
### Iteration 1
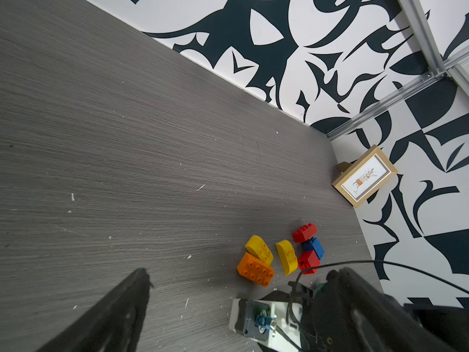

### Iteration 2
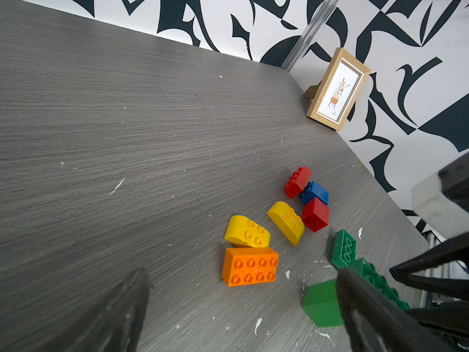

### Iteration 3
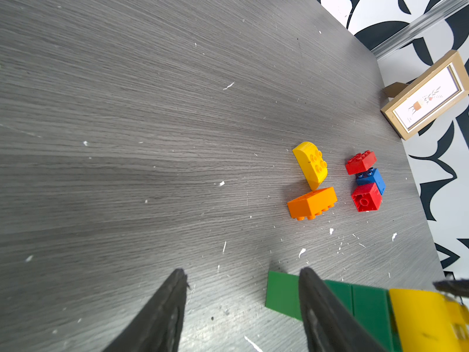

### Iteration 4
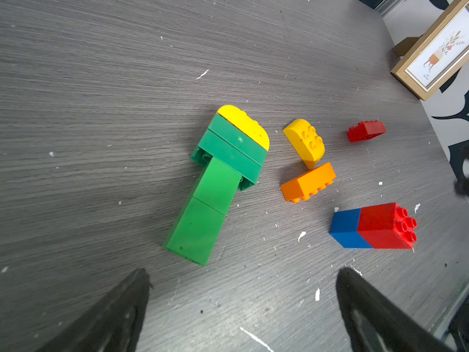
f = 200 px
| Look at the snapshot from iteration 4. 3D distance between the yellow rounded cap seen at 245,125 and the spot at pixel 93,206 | 142 millimeters |
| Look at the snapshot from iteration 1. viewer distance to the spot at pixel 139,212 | 301 millimeters |
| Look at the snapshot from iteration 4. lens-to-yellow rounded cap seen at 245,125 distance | 194 millimeters |
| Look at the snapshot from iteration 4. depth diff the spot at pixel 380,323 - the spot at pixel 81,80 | -102 millimeters |
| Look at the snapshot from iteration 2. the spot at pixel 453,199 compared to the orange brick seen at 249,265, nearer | the spot at pixel 453,199 |
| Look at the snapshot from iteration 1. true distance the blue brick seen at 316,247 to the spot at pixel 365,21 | 583 millimeters |
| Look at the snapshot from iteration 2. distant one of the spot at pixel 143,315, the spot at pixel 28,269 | the spot at pixel 28,269 |
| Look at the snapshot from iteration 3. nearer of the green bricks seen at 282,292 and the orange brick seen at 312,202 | the green bricks |
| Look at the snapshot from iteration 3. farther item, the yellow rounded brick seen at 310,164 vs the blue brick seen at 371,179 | the blue brick |
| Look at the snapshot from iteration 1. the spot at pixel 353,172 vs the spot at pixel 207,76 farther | the spot at pixel 353,172 |
